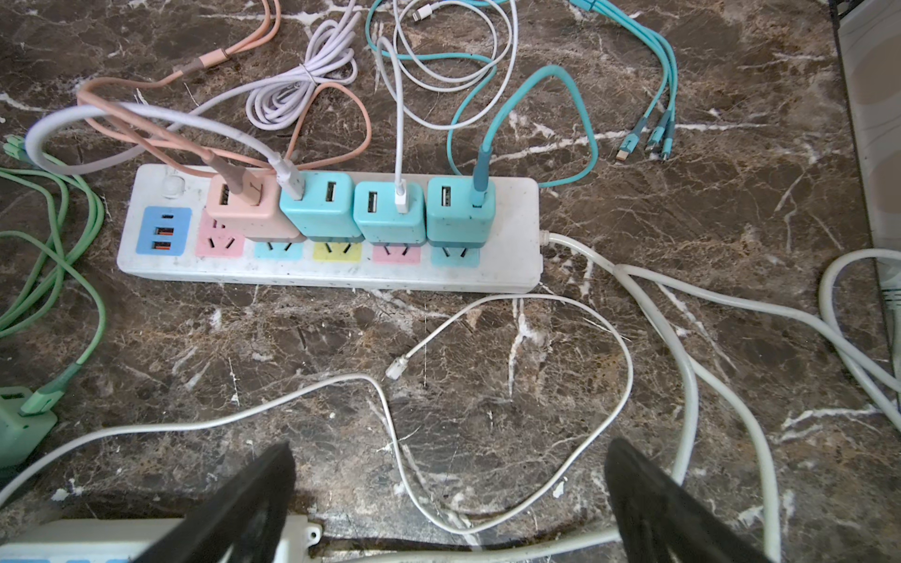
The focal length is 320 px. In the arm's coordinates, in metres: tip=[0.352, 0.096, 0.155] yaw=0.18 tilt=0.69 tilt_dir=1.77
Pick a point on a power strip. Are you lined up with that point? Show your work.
Power strip: at (170, 227)
Going straight down, the gripper lands at: (449, 397)
Offset right in the picture ≈ -0.200 m
Offset up in the picture ≈ 0.112 m
Picture right, in the arm's axes = (cos(yaw), sin(yaw)) = (cos(0.18), sin(0.18)) = (0.984, 0.179)
Picture up, in the arm's axes = (-sin(yaw), cos(yaw)) = (-0.179, 0.984)
Move = offset right × picture right + offset up × picture up = -0.200 × (0.984, 0.179) + 0.112 × (-0.179, 0.984) = (-0.217, 0.074) m
Goal = tip + move = (0.352, 0.096) + (-0.217, 0.074) = (0.135, 0.170) m
Distance to move = √((-0.217)² + 0.074²) = 0.229 m
Lined up (within 0.02 m)? 0.229 ≥ 0.02, so no
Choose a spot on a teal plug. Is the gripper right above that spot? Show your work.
Teal plug: at (458, 221)
Going straight down, the gripper lands at: (449, 397)
Offset right in the picture ≈ 0.006 m
Offset up in the picture ≈ 0.099 m
Picture right, in the arm's axes = (cos(yaw), sin(yaw)) = (cos(0.18), sin(0.18)) = (0.984, 0.179)
Picture up, in the arm's axes = (-sin(yaw), cos(yaw)) = (-0.179, 0.984)
Move = offset right × picture right + offset up × picture up = 0.006 × (0.984, 0.179) + 0.099 × (-0.179, 0.984) = (-0.012, 0.098) m
Goal = tip + move = (0.352, 0.096) + (-0.012, 0.098) = (0.340, 0.194) m
Distance to move = √((-0.012)² + 0.098²) = 0.099 m
Lined up (within 0.02 m)? 0.099 ≥ 0.02, so no
